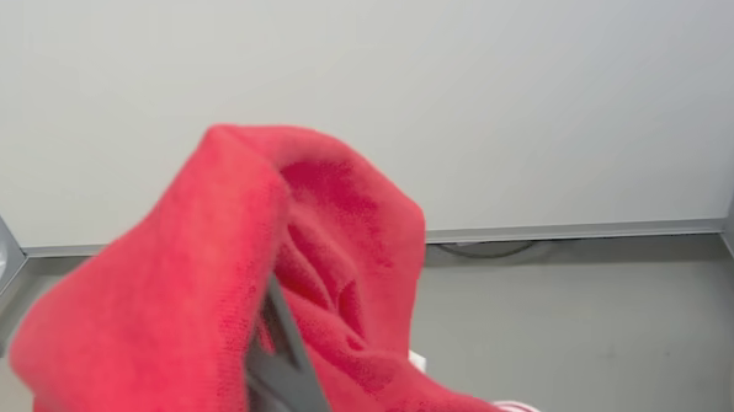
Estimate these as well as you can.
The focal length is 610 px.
(1) The point at [472, 123] nearer to the lens than the point at [537, 251]? Return a boolean.
Solution: True
(2) I'd like the distance from the camera to the point at [102, 177]. Measure in cm. Roughly is fine. Just the number.
Solution: 75
(3) How far is the point at [43, 42] located from the point at [102, 177]? Measure in cm. Roughly is fine. Just the number.
Solution: 19
(4) How far off is the point at [673, 17] from whoever took this picture? Measure in cm. Roughly is fine. Just the number.
Solution: 59
(5) Tell me the distance between the camera and the point at [591, 218]. Measure in cm. Roughly is fine. Just the number.
Solution: 73
(6) Tell me how far into the scene the point at [43, 42] sits, measured from the camera. Measure in cm. Roughly is fine. Just the number.
Solution: 63
